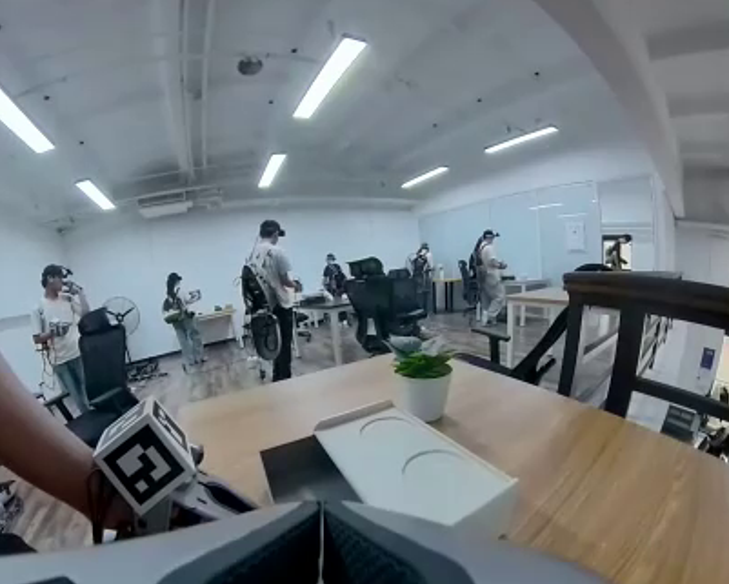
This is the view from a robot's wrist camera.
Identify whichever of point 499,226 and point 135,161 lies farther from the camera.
Point 499,226
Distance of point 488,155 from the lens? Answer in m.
5.44 meters
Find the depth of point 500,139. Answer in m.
4.89 meters
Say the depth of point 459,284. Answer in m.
6.13 meters
